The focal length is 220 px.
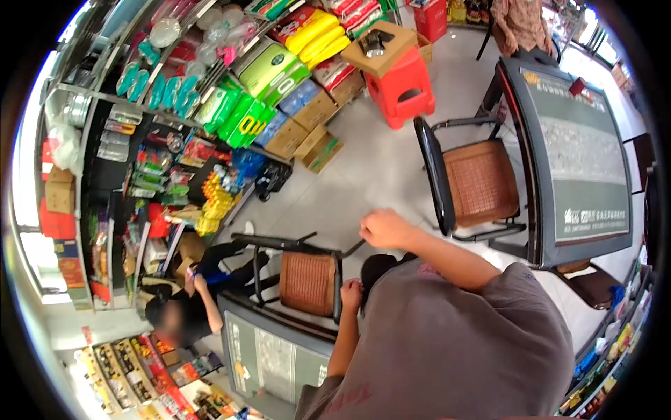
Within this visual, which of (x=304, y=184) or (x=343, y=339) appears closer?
(x=343, y=339)

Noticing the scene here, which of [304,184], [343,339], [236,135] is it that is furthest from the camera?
[304,184]

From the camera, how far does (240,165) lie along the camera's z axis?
5.063 feet

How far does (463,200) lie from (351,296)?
2.223 ft

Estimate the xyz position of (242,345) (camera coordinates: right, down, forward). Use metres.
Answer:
(-0.542, 0.758, 1.020)

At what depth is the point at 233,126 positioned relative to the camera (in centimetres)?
100.9

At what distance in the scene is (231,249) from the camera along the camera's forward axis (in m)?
1.67

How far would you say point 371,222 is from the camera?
0.48 meters

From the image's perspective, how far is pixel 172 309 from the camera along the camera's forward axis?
0.91m

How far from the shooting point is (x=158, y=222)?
1342mm

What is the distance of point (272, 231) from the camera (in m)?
1.90

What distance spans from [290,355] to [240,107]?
131.7 centimetres

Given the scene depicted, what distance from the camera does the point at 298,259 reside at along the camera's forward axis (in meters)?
1.21

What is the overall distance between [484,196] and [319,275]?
955mm

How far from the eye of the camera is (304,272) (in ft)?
3.88

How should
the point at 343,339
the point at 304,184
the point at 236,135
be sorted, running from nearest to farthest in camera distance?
the point at 343,339 < the point at 236,135 < the point at 304,184

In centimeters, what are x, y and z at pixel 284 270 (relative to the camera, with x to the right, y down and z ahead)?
(-29.9, 32.0, 123.7)

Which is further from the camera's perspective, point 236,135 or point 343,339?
point 236,135

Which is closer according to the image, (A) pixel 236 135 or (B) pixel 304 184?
(A) pixel 236 135

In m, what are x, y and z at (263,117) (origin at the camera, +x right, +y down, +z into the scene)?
(-0.401, -0.554, 1.066)

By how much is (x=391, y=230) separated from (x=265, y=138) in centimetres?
123.5

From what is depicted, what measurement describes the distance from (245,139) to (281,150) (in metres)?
0.48

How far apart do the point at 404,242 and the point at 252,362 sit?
46.84 inches
